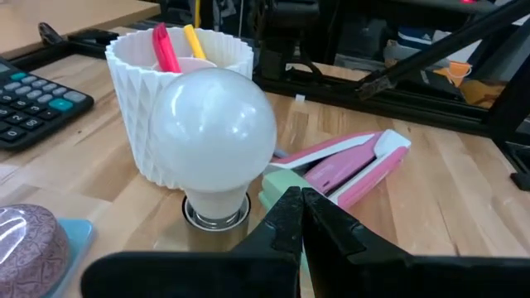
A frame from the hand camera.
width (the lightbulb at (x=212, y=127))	54 mm
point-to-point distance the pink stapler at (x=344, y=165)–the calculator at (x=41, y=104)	354 mm
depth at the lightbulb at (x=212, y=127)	110 mm
